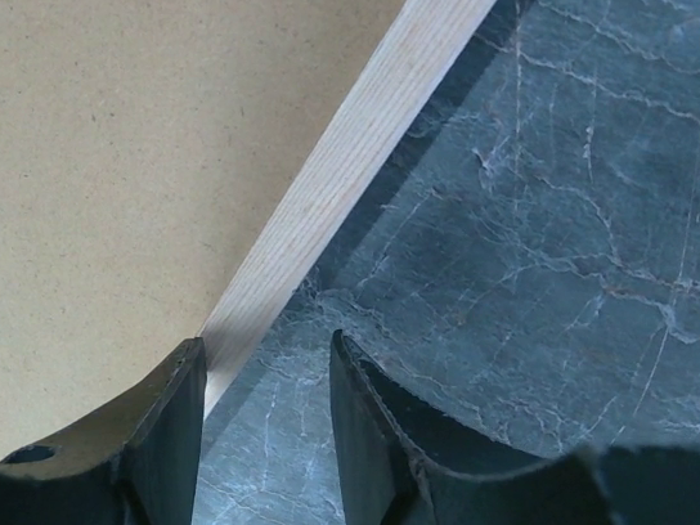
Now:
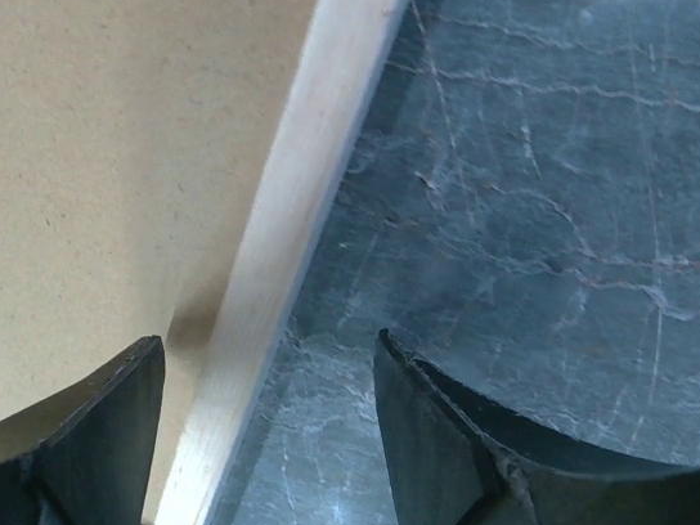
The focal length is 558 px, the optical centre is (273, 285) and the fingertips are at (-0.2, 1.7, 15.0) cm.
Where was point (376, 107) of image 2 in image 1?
[451, 77]
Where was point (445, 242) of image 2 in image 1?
[484, 224]
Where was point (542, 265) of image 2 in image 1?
[570, 265]
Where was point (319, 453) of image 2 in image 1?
[307, 407]
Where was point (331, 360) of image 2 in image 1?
[343, 318]
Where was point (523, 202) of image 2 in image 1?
[568, 200]
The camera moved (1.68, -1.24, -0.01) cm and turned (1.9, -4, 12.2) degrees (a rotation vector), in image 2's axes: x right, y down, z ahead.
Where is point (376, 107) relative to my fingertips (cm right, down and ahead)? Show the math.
Same point in image 1: (451, 77)
Lens distortion: small
Without the rotation = (451, 77) rotated by (-1.9, 4, -12.2) degrees = (445, 56)
Disparity in x = 445 - 376 = 69 px
Pixels from centre = 445 - 273 = 172 px
Depth = (focal length × move right - pixels from centre × move ahead) / disparity = (558 × 1.68 - 172 × (-0.01)) / 69 = (937.44 - (-1.72)) / 69 = 939.16 / 69 = 13.6 cm
Right of the camera = (x - centre x) × depth / focal length = (376 - 273) × 13.6 / 558 = 2.5 cm
Down from the camera = (y - centre y) × depth / focal length = (107 - 285) × 13.6 / 558 = -4.3 cm
From the fingertips = (right, down, depth) - fingertips = (2.5, -4.3, 13.6) - (-0.2, 1.7, 15.0) = (2.7, -6.0, -1.4) cm
Is that point where the fingertips would close? no
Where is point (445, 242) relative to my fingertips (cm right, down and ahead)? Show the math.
Same point in image 1: (484, 224)
Lens distortion: small
Without the rotation = (484, 224) rotated by (-1.9, 4, -12.2) degrees = (512, 193)
Disparity in x = 512 - 445 = 67 px
Pixels from centre = 512 - 273 = 239 px
Depth = (focal length × move right - pixels from centre × move ahead) / disparity = (558 × 1.68 - 239 × (-0.01)) / 67 = (937.44 - (-2.39)) / 67 = 939.83 / 67 = 14.0 cm
Right of the camera = (x - centre x) × depth / focal length = (445 - 273) × 14.0 / 558 = 4.3 cm
Down from the camera = (y - centre y) × depth / focal length = (242 - 285) × 14.0 / 558 = -1.1 cm
From the fingertips = (right, down, depth) - fingertips = (4.3, -1.1, 14.0) - (-0.2, 1.7, 15.0) = (4.5, -2.8, -1.0) cm
Is that point where the fingertips would close? no
